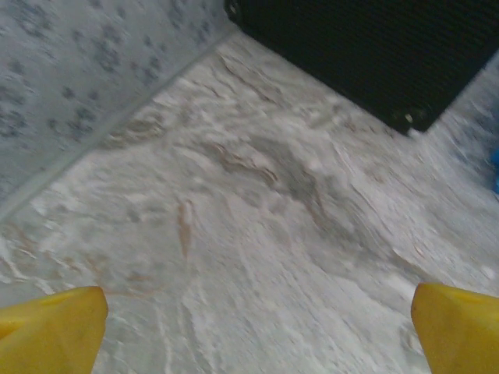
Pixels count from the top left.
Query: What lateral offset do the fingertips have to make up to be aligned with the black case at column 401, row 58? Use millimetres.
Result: Right by 136 millimetres
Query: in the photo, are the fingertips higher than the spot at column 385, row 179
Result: No
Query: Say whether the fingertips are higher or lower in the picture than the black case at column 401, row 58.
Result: Lower
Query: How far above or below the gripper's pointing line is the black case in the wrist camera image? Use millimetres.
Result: Up by 59 millimetres
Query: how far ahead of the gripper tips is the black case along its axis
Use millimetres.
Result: 245 millimetres
